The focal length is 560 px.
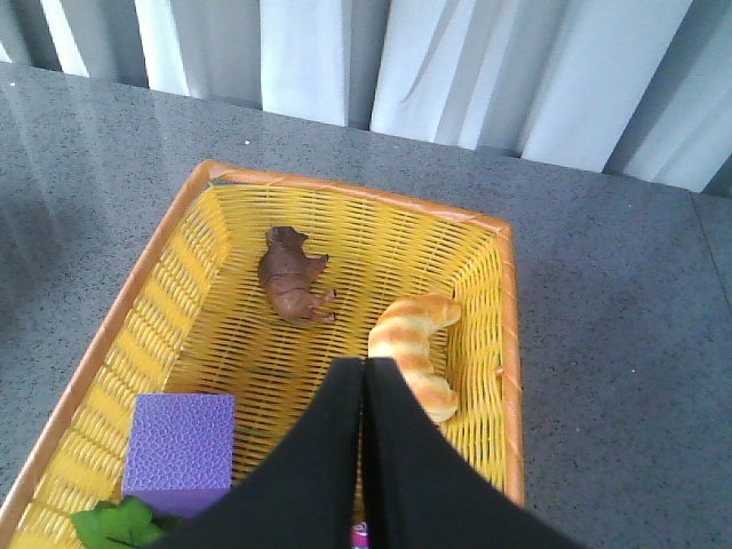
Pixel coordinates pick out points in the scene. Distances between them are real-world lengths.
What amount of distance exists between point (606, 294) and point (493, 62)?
26.2cm

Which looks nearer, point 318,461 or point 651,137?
point 318,461

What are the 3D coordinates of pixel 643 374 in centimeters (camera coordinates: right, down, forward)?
(24.8, 10.0, 50.1)

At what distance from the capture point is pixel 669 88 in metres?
0.585

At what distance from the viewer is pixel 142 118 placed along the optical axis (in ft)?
2.095

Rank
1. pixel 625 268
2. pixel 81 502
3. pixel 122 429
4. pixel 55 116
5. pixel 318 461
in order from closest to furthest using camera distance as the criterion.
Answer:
pixel 318 461
pixel 81 502
pixel 122 429
pixel 625 268
pixel 55 116

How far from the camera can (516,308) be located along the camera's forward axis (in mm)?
445

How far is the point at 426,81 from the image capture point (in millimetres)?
603

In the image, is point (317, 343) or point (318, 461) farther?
point (317, 343)

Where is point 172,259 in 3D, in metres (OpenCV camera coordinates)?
(-0.149, -0.002, 0.444)

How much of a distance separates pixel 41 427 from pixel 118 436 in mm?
72

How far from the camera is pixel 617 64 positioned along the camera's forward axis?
0.555m

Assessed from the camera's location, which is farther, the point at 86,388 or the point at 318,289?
the point at 318,289

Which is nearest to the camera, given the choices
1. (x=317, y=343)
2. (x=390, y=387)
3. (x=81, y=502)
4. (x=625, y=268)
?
(x=390, y=387)

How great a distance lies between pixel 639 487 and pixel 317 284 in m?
0.304

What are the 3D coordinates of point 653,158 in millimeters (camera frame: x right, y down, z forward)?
(334, -118, 651)

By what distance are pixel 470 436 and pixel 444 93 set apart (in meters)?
0.370

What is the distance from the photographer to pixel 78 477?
0.340 meters

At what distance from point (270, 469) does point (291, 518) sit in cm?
1.2

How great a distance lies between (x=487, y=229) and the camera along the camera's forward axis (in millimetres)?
506

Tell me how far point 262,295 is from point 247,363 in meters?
0.066

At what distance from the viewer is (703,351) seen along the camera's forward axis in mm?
526

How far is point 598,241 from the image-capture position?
1.967 ft
